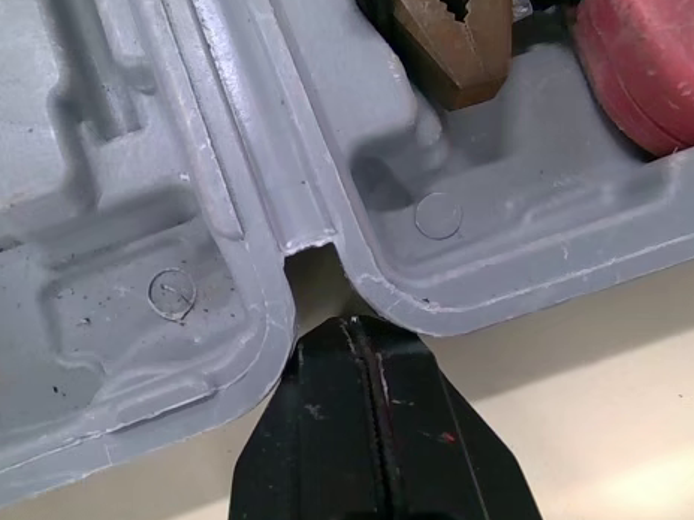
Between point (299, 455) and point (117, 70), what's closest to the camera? Point (299, 455).
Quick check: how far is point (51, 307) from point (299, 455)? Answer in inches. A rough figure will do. 2 inches.
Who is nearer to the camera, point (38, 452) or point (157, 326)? Point (38, 452).
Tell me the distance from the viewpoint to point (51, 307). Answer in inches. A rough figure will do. 4 inches.
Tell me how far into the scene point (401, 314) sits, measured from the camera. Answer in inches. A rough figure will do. 3 inches.
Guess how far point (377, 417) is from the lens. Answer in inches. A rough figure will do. 3 inches.
